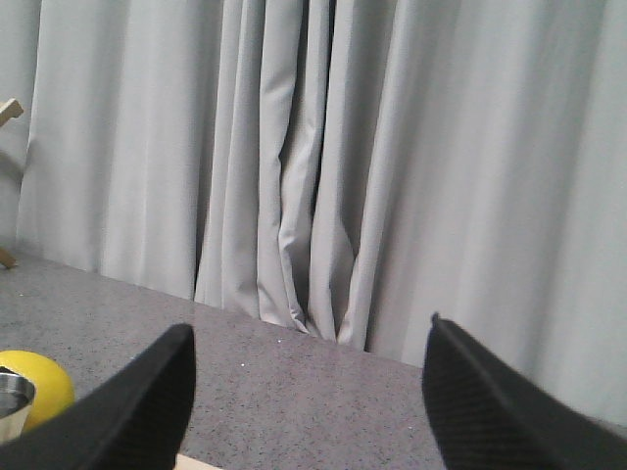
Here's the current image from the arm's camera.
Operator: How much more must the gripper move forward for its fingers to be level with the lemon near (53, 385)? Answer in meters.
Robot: 0.220
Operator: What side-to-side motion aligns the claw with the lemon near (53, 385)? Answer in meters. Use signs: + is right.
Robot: -0.207
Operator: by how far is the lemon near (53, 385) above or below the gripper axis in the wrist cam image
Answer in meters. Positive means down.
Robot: 0.184
